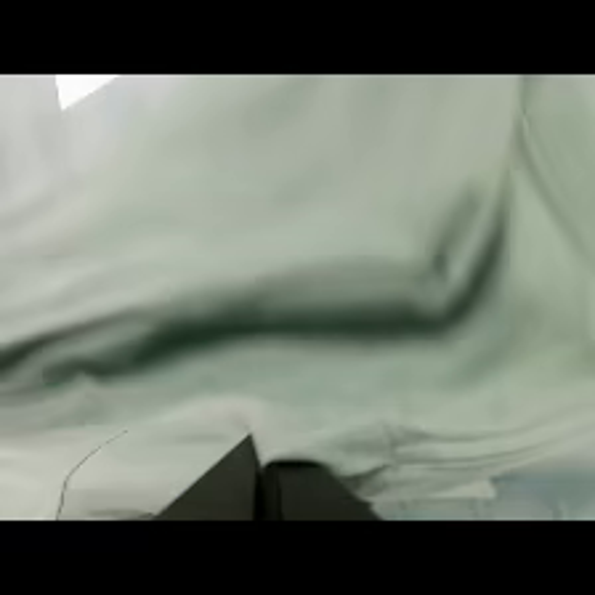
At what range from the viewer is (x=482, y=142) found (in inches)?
10.61

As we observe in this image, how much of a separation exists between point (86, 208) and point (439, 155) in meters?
0.247

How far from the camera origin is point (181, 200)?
1.238ft

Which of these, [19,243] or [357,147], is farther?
[19,243]

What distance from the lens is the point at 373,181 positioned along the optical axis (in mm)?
307

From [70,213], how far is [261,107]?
0.557ft

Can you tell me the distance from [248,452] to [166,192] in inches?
9.69

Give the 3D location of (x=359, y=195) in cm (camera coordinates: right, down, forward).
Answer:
(5.2, -7.0, 31.3)

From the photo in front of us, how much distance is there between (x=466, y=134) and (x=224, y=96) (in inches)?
5.69

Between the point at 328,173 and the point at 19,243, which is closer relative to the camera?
the point at 328,173

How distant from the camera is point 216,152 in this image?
14.13 inches

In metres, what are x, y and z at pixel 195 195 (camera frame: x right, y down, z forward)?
(-0.038, -0.083, 0.371)

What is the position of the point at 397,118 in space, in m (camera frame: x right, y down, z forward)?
(0.066, -0.102, 0.291)

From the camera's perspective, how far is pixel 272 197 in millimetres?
344

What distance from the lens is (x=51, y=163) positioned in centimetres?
43.9

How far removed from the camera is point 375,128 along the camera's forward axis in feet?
0.983

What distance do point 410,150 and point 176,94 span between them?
0.518 ft

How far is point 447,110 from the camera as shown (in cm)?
27.6

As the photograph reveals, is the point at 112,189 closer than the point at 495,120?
No

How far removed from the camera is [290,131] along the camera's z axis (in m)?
0.330

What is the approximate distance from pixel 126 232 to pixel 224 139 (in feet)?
0.317
